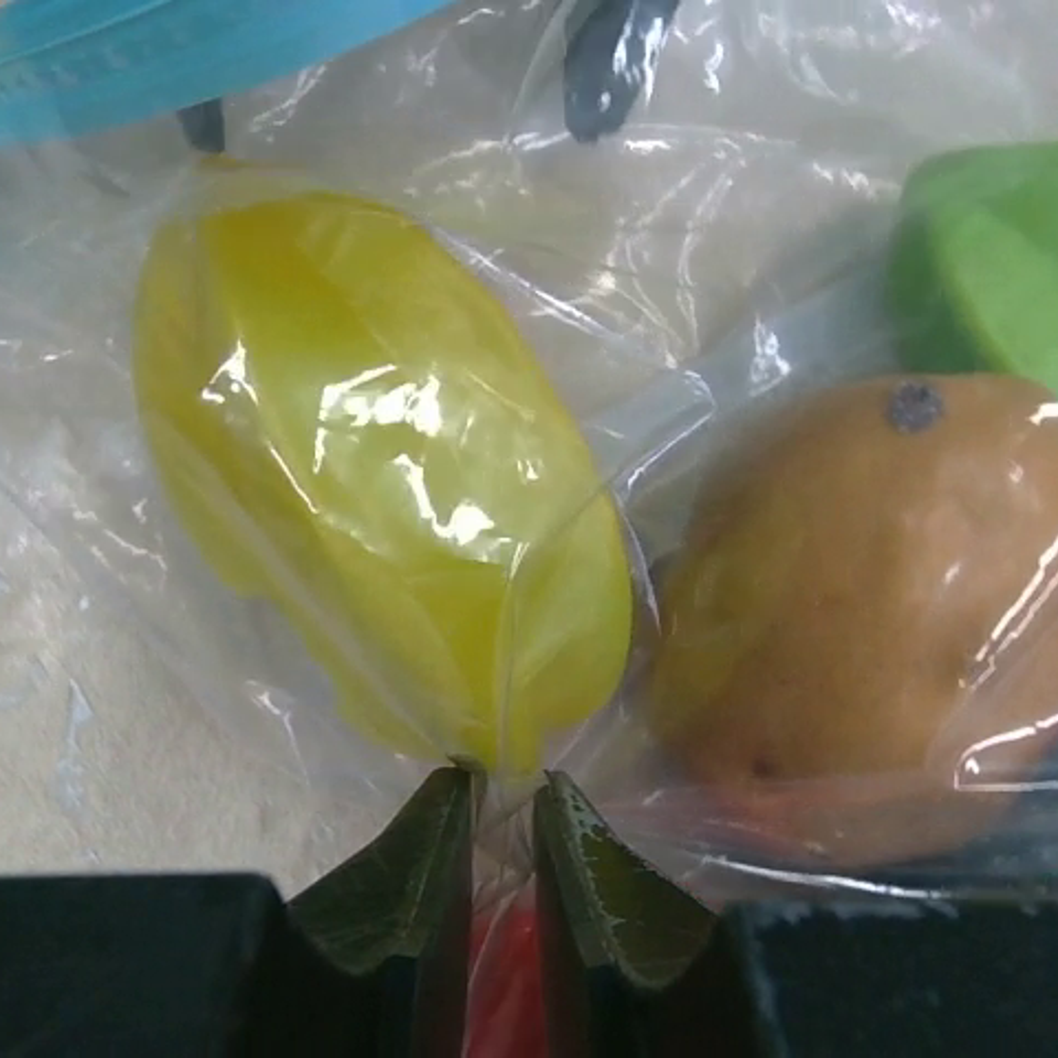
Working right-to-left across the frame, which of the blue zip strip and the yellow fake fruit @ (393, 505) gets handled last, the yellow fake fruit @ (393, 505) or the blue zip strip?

The blue zip strip

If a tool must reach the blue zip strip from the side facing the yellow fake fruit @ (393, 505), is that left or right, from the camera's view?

Right

